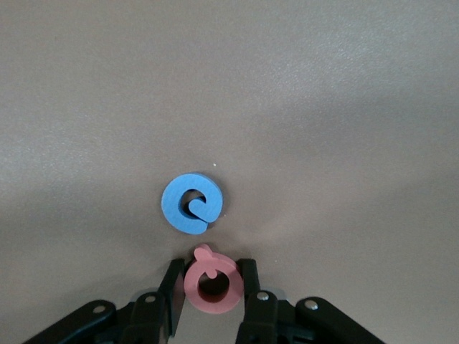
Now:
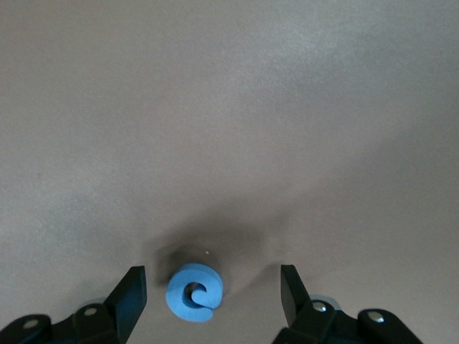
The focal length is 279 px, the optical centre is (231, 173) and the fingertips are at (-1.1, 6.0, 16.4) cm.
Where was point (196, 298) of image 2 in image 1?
[194, 207]
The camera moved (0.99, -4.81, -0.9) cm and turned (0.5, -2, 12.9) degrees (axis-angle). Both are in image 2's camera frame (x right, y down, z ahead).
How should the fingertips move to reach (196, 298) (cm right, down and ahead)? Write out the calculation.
Match in image 1: (194, 207)
Lens distortion: small
With the camera's turn undone = (194, 207) rotated by (-0.5, 2, -12.9) degrees = (213, 216)
Disparity in y = 216 - 298 = -82 px
Pixels from centre = 216 - 173 = 43 px
Depth = (focal length · move down - pixels from centre · move ahead) / disparity = (279 · (-4.81) - 43 · (-0.9)) / (-82) = (-1341.99 - (-38.7)) / (-82) = -1303.29 / (-82) = 15.9 cm
Right of the camera = (x - centre x) · depth / focal length = (196 - 231) · 15.9 / 279 = -2.0 cm
Down from the camera = (y - centre y) · depth / focal length = (298 - 173) · 15.9 / 279 = 7.1 cm
Offset = (right, down, depth) - fingertips = (-2.0, 7.1, 15.9) - (-1.1, 6.0, 16.4) = (-0.9, 1.1, -0.5) cm
Between the fingers? maybe
